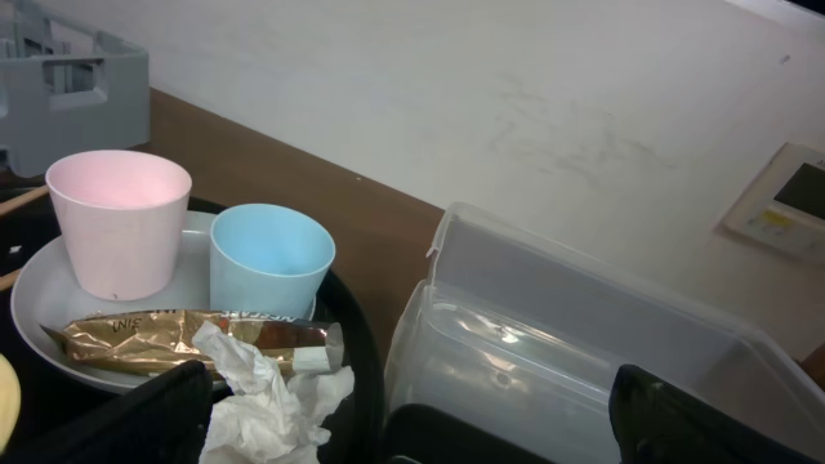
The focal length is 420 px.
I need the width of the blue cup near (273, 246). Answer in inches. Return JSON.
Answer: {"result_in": 2.8}
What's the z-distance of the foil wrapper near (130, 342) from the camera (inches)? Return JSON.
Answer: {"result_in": 9.7}
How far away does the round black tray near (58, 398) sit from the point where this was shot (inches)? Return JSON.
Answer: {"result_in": 9.0}
